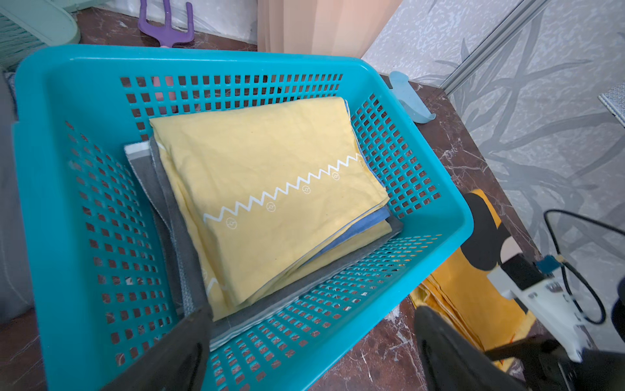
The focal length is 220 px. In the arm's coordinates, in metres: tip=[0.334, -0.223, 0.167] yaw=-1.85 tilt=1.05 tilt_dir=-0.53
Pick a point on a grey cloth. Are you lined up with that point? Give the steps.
Grey cloth: pixel (235, 323)
Where the gripper would land if it went straight down: (255, 325)
Gap right in the image: about -0.018 m
Gap up in the image: about 0.001 m
Image right, in the arm's axes = (cos(yaw), sin(yaw)) = (cos(-1.85), sin(-1.85)) = (-0.276, -0.961)
Image up, in the arm's axes = (-sin(yaw), cos(yaw)) = (0.961, -0.276)
Move = gap right * image right + gap up * image up = -0.018 * (-0.276, -0.961) + 0.001 * (0.961, -0.276) = (0.006, 0.017) m
Target = tip + move = (0.334, -0.223) + (0.006, 0.017) = (0.340, -0.206) m
Distance to move = sqrt(0.006^2 + 0.017^2) = 0.018 m
Lined up (within 0.02 m)? 0.018 < 0.02, so yes
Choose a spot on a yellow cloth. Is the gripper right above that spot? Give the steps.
Yellow cloth: pixel (237, 158)
Where the gripper would land if it went straight down: (255, 325)
Gap right in the image: about -0.043 m
Gap up in the image: about 0.145 m
Image right, in the arm's axes = (cos(yaw), sin(yaw)) = (cos(-1.85), sin(-1.85)) = (-0.276, -0.961)
Image up, in the arm's axes = (-sin(yaw), cos(yaw)) = (0.961, -0.276)
Move = gap right * image right + gap up * image up = -0.043 * (-0.276, -0.961) + 0.145 * (0.961, -0.276) = (0.151, 0.001) m
Target = tip + move = (0.334, -0.223) + (0.151, 0.001) = (0.485, -0.222) m
Distance to move = sqrt(0.151^2 + 0.001^2) = 0.151 m
Lined up (within 0.02 m)? 0.151 >= 0.02, so no
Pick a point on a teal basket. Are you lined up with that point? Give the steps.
Teal basket: pixel (90, 99)
Where the gripper would land if it went straight down: (255, 325)
Gap right in the image: about -0.157 m
Gap up in the image: about 0.140 m
Image right, in the arm's axes = (cos(yaw), sin(yaw)) = (cos(-1.85), sin(-1.85)) = (-0.276, -0.961)
Image up, in the arm's axes = (-sin(yaw), cos(yaw)) = (0.961, -0.276)
Move = gap right * image right + gap up * image up = -0.157 * (-0.276, -0.961) + 0.140 * (0.961, -0.276) = (0.178, 0.112) m
Target = tip + move = (0.334, -0.223) + (0.178, 0.112) = (0.512, -0.111) m
Distance to move = sqrt(0.178^2 + 0.112^2) = 0.210 m
Lined up (within 0.02 m)? 0.210 >= 0.02, so no
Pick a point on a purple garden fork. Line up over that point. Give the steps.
Purple garden fork: pixel (168, 36)
Where the gripper would land if it went straight down: (255, 325)
Gap right in the image: about -0.170 m
Gap up in the image: about 0.348 m
Image right, in the arm's axes = (cos(yaw), sin(yaw)) = (cos(-1.85), sin(-1.85)) = (-0.276, -0.961)
Image up, in the arm's axes = (-sin(yaw), cos(yaw)) = (0.961, -0.276)
Move = gap right * image right + gap up * image up = -0.170 * (-0.276, -0.961) + 0.348 * (0.961, -0.276) = (0.381, 0.067) m
Target = tip + move = (0.334, -0.223) + (0.381, 0.067) = (0.715, -0.156) m
Distance to move = sqrt(0.381^2 + 0.067^2) = 0.387 m
Lined up to begin with (within 0.02 m)? 0.387 >= 0.02, so no
